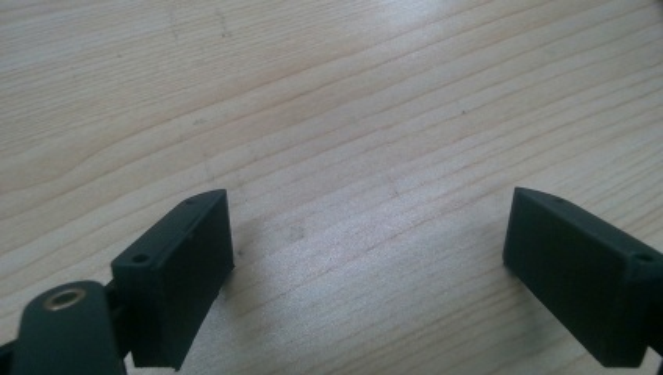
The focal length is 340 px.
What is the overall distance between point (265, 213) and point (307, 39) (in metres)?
0.077

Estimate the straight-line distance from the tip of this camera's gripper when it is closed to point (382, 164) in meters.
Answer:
0.018

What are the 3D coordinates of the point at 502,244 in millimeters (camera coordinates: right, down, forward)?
(53, 18, 105)

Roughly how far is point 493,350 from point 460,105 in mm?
83

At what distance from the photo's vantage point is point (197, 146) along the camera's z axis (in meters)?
0.122

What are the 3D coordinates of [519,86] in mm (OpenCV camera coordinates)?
(72, -39, 129)

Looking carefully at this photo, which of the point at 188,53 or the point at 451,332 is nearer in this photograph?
the point at 451,332

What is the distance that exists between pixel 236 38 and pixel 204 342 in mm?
117

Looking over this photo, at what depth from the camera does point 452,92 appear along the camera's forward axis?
12.8cm

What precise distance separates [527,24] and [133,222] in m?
0.171

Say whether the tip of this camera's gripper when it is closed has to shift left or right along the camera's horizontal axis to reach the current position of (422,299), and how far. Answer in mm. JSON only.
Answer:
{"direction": "right", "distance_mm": 17}

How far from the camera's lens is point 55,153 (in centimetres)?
12.2

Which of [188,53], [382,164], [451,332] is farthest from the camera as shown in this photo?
[188,53]

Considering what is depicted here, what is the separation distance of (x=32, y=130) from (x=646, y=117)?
0.226 m

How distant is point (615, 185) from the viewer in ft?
0.367

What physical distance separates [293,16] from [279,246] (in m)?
0.101

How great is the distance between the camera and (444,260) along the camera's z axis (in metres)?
0.103

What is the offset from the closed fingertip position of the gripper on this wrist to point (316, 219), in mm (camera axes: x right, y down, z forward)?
(-14, 3, -4)

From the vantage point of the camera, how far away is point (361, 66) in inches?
5.30

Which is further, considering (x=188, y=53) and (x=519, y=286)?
(x=188, y=53)

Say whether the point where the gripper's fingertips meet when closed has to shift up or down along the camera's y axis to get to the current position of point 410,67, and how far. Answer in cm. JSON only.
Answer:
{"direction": "up", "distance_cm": 5.5}

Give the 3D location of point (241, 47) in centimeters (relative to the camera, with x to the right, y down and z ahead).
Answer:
(-3.7, -5.8, 14.0)

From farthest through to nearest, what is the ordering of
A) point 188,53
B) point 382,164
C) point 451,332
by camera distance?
point 188,53, point 382,164, point 451,332

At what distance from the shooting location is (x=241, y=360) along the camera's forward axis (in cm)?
9.4

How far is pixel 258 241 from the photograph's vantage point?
107 millimetres

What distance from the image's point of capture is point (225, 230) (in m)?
0.087

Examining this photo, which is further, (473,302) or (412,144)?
(412,144)
